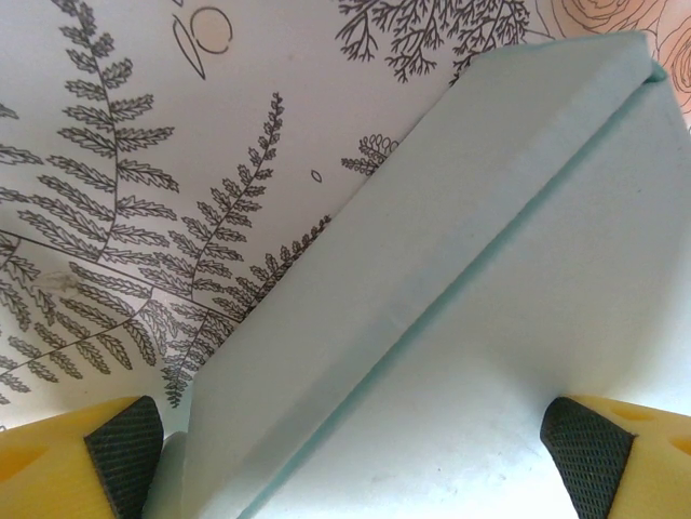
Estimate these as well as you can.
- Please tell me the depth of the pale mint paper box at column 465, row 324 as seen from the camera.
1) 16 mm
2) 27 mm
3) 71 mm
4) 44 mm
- 3
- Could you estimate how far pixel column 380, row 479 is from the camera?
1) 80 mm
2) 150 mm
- 1
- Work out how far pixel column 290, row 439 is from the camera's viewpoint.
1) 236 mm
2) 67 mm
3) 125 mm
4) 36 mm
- 2
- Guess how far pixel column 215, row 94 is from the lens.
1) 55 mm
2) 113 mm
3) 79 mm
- 3
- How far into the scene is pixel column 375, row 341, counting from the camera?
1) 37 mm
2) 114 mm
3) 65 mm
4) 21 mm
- 3
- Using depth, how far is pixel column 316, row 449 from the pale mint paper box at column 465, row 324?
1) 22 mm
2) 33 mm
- 2
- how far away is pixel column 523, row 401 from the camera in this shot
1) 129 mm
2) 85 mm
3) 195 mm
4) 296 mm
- 2
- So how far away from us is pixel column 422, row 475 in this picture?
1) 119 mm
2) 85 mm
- 2
